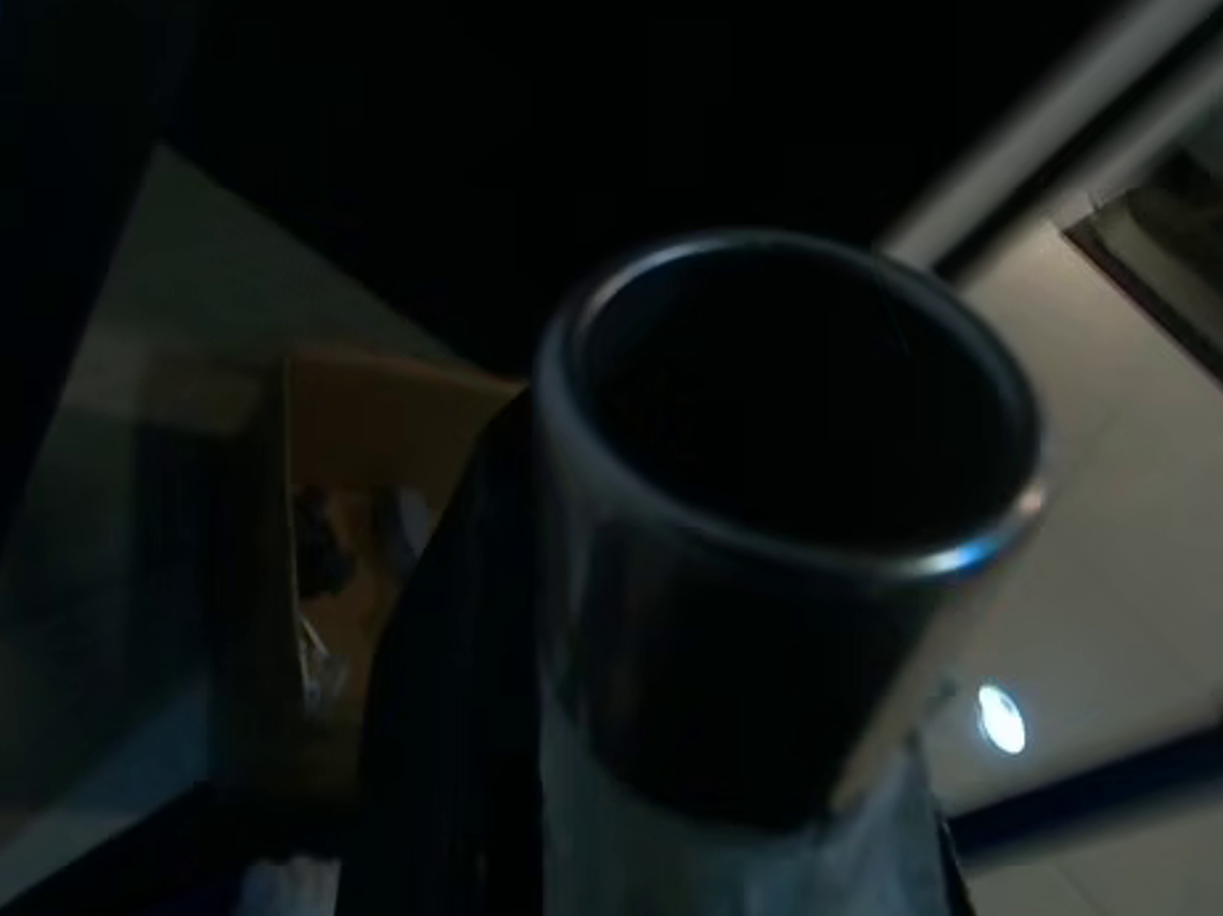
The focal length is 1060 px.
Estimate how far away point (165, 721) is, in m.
0.759
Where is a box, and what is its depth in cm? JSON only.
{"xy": [353, 422], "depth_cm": 82.7}
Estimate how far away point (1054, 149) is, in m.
0.887
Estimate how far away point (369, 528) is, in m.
0.877
